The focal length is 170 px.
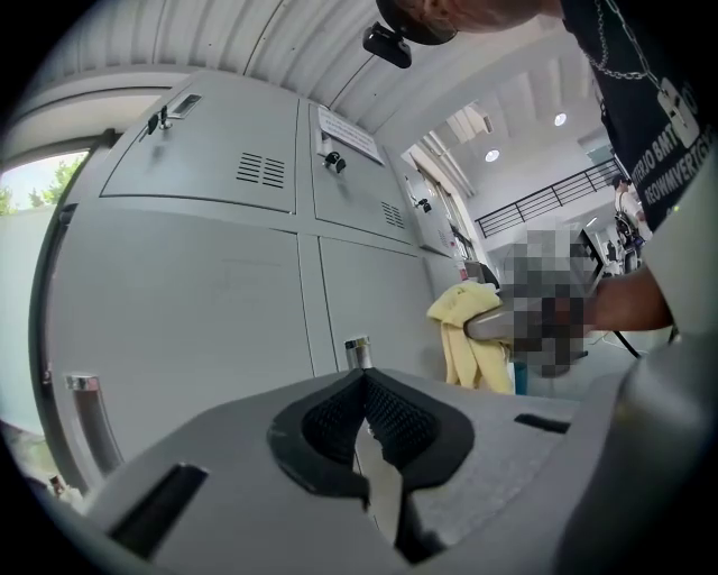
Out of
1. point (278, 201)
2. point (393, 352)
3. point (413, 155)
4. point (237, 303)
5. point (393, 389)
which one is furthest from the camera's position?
point (413, 155)

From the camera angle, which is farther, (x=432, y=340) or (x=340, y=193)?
(x=432, y=340)

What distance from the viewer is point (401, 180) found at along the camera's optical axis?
1.563 feet

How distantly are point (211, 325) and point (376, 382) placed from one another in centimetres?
14.4

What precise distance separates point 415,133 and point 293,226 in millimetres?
1687

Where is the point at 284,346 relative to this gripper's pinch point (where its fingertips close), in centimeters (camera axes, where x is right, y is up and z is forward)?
(-8.5, -0.9, 5.0)

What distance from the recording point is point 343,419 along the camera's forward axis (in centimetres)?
7.4

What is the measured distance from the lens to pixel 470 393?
6.0cm

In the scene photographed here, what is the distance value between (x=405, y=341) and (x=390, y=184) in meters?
0.415

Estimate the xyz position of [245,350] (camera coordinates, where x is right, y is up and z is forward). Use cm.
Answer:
(-10.5, -6.0, 13.3)

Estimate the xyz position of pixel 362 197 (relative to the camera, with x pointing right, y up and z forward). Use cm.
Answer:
(0.6, 18.6, 33.0)

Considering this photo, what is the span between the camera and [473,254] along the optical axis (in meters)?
4.176

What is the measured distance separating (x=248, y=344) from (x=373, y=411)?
0.124m

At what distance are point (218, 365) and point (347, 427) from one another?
120 millimetres

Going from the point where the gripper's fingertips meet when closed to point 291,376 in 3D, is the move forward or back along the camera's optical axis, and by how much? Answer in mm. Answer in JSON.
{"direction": "forward", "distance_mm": 45}

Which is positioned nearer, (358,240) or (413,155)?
(358,240)

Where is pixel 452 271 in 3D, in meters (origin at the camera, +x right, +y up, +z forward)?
(0.324, 0.052, 0.550)

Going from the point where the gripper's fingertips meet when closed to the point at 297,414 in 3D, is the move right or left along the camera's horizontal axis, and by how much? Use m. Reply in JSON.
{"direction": "left", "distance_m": 0.031}

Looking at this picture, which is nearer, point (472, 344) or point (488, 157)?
point (472, 344)

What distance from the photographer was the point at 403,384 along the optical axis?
81 mm

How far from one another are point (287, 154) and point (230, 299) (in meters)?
0.255

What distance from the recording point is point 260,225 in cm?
18.0

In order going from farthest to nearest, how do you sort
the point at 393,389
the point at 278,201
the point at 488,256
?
1. the point at 488,256
2. the point at 278,201
3. the point at 393,389

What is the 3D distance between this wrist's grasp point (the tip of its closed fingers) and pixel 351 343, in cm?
11.0

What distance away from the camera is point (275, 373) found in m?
0.145

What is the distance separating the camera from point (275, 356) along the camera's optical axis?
0.151 m

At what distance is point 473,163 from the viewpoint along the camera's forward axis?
3.874 meters
